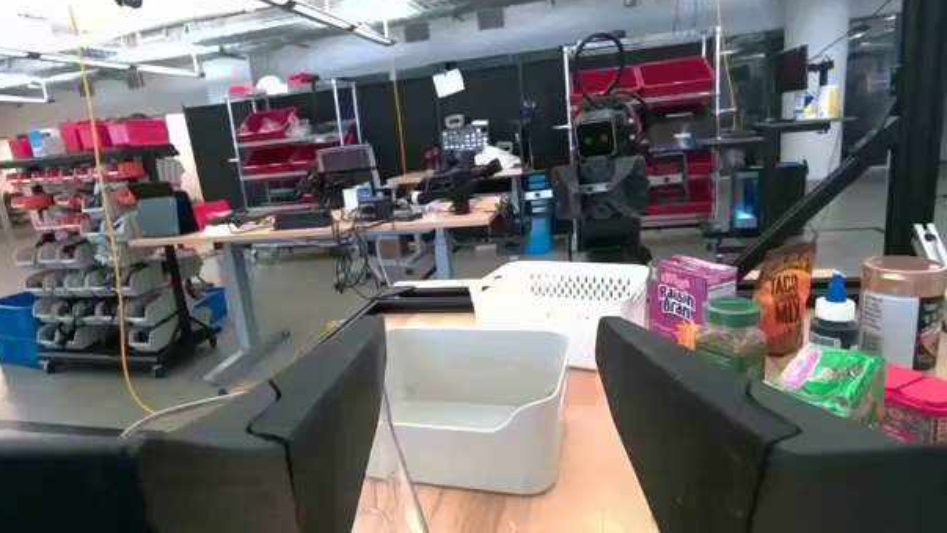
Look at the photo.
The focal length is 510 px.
For the TCP to aim directly at the green packet at (833, 376), the required in-plane correction is 198mm to the right and 100mm down.
Relative to the gripper, the pink cereal box at (693, 280) is on the right.
The along-axis distance from the fingertips to the green packet at (833, 376) works out to 139mm.
